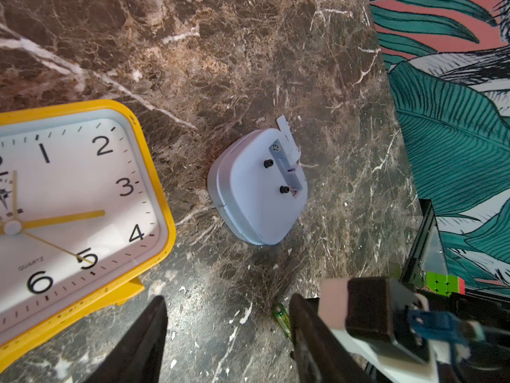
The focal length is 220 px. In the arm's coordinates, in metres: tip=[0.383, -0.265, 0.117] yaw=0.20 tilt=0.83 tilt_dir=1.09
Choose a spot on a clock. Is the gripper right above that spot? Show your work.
Clock: at (21, 212)
Where the gripper would land: (156, 265)
Offset right in the image ≈ -0.079 m
Offset up in the image ≈ 0.038 m
Image right, in the arm's axes = (cos(yaw), sin(yaw)) = (cos(0.20), sin(0.20)) = (0.980, 0.199)
Image up, in the arm's axes = (-sin(yaw), cos(yaw)) = (-0.199, 0.980)
Move = offset right × image right + offset up × image up = -0.079 × (0.980, 0.199) + 0.038 × (-0.199, 0.980) = (-0.085, 0.022) m
Target = tip + move = (0.383, -0.265) + (-0.085, 0.022) = (0.298, -0.243) m
Length of the move = √((-0.085)² + 0.022²) = 0.088 m
Lined up (within 0.02 m)? 0.088 ≥ 0.02, so no
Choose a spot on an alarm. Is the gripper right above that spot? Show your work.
Alarm: at (257, 188)
Where the gripper would land: (156, 265)
Offset right in the image ≈ 0.075 m
Offset up in the image ≈ 0.058 m
Image right, in the arm's axes = (cos(yaw), sin(yaw)) = (cos(0.20), sin(0.20)) = (0.980, 0.199)
Image up, in the arm's axes = (-sin(yaw), cos(yaw)) = (-0.199, 0.980)
Move = offset right × image right + offset up × image up = 0.075 × (0.980, 0.199) + 0.058 × (-0.199, 0.980) = (0.062, 0.072) m
Target = tip + move = (0.383, -0.265) + (0.062, 0.072) = (0.445, -0.193) m
Length of the move = √(0.062² + 0.072²) = 0.095 m
Lined up (within 0.02 m)? 0.095 ≥ 0.02, so no
